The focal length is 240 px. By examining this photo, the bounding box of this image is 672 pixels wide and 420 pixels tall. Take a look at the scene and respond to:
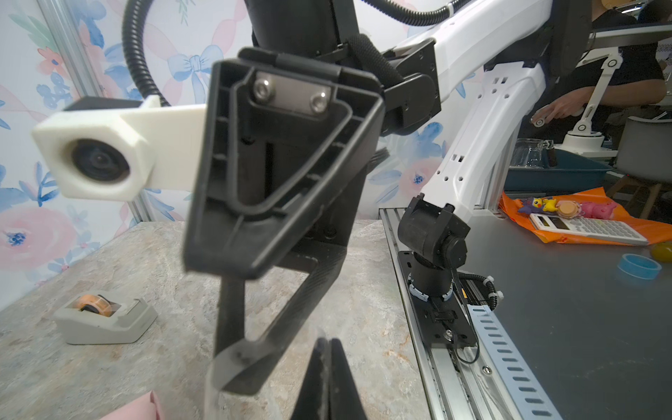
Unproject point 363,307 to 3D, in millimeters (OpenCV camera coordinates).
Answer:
(54, 142, 387)

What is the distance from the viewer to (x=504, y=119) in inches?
11.80

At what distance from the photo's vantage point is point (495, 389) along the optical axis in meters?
0.274

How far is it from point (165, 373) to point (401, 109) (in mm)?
408

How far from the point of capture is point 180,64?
0.568m

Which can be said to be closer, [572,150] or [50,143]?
[50,143]

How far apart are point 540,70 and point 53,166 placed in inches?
17.20

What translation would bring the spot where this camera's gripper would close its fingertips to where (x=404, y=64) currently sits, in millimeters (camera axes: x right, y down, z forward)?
(62, -167, 100)

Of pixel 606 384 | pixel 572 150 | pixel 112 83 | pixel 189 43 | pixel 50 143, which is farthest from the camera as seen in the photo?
pixel 572 150

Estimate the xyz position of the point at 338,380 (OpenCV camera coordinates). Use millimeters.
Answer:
(2, 46, 70)

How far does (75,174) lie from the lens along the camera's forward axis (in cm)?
10.6

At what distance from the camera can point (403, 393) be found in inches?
10.90

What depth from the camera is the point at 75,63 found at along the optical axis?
0.554m

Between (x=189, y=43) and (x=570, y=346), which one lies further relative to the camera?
(x=189, y=43)

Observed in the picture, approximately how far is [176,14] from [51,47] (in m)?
0.293

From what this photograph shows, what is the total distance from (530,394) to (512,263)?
25.0 centimetres

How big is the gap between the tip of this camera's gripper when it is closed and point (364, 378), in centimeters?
24.7

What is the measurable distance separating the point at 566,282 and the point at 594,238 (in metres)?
0.175

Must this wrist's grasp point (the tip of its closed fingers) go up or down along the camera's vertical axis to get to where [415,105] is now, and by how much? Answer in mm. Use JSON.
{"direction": "up", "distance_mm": 136}

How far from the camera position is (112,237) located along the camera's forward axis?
0.660 meters

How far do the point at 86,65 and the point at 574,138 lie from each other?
1.578 meters

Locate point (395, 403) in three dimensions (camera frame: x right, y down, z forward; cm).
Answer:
(7.4, 20.0, 26.9)

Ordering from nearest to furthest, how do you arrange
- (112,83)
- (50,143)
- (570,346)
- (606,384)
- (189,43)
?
(50,143) < (606,384) < (570,346) < (189,43) < (112,83)

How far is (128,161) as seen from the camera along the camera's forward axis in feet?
0.351

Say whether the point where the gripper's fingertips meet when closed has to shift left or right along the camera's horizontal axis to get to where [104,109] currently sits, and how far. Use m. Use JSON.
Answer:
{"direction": "left", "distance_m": 0.102}

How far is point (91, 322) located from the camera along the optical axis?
13.42 inches

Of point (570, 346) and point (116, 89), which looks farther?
point (116, 89)
